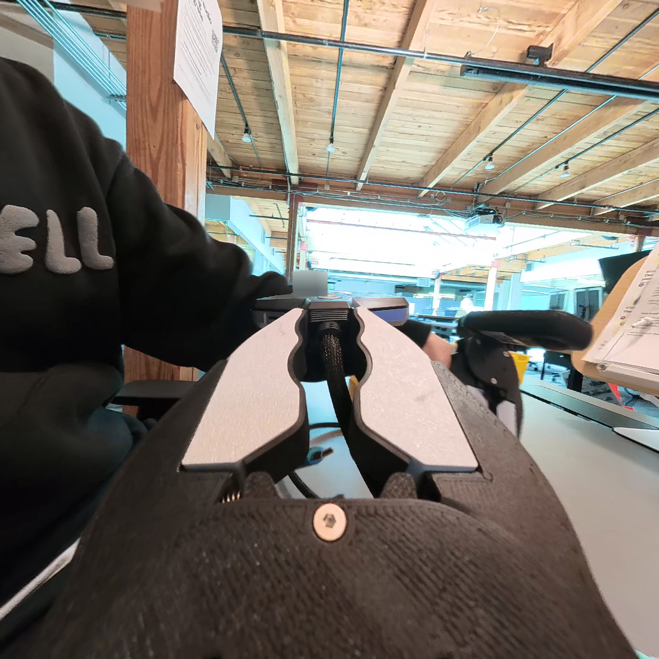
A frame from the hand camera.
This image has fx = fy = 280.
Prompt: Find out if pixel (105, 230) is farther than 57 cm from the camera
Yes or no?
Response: no

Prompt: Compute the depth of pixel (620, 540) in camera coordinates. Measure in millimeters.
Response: approx. 214 mm

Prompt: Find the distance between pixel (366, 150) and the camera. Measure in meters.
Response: approx. 4.390 m

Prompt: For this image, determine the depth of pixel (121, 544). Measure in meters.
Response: approx. 0.050 m

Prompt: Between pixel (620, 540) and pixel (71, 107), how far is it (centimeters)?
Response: approx. 61.2 cm

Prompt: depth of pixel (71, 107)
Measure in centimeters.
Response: approx. 26.9 cm

